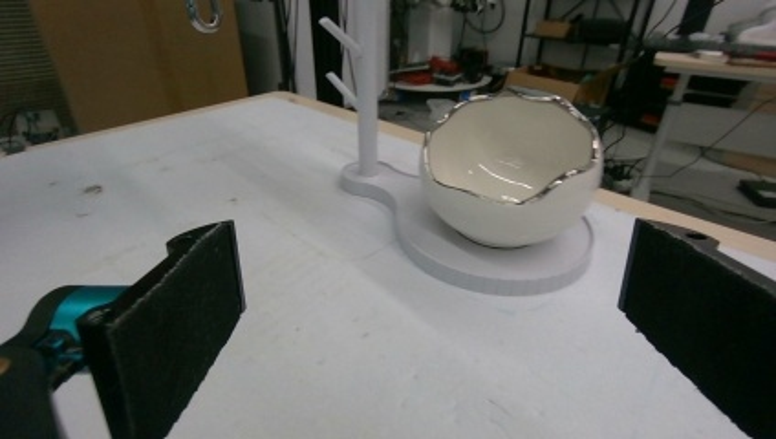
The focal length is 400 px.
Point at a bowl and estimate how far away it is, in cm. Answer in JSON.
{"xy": [509, 156], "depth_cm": 34.8}
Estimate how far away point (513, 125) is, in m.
0.33
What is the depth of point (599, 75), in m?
2.23
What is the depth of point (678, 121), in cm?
150.1
